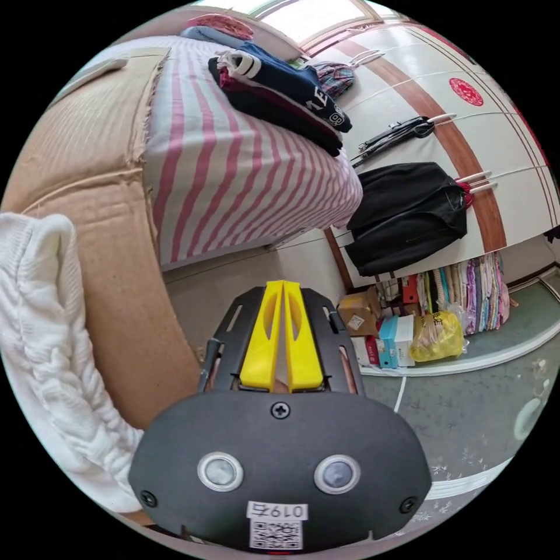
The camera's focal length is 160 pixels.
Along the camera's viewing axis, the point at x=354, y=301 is 1.26 m out.
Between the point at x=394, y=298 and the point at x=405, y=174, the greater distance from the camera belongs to the point at x=394, y=298.
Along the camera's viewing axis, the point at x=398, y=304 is 1.32 m out.
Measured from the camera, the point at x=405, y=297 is 1.26 m away.
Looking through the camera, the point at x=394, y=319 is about 1.25 m away.
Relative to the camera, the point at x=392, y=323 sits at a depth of 1.22 m.
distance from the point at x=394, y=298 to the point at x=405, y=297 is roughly 0.13 m
